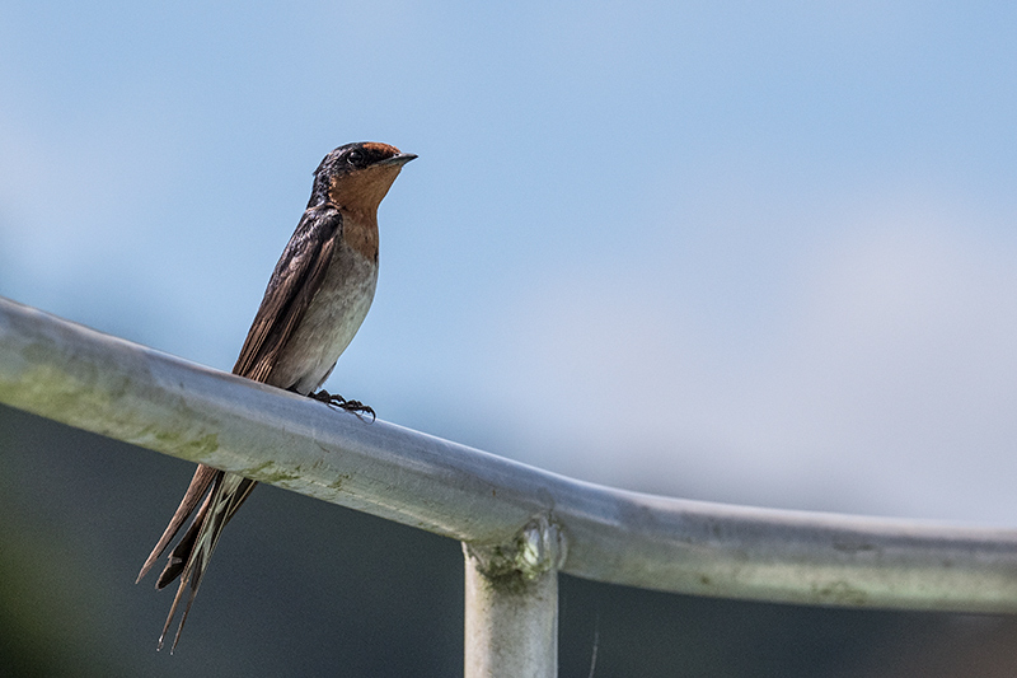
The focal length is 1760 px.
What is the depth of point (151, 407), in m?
0.260
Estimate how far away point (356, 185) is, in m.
0.490
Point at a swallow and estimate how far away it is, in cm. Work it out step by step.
Pixel: (294, 336)
Edge pixels: (160, 649), (382, 145)
Size in pixels = √((382 − 160)² + (649 − 145)²) = 551 px
Actual size ≈ 14.5 cm
Distance from the camera = focal length × actual size ÷ size in pixels = 1760 × 14.5 ÷ 551 = 46.3 cm
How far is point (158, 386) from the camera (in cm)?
26.1
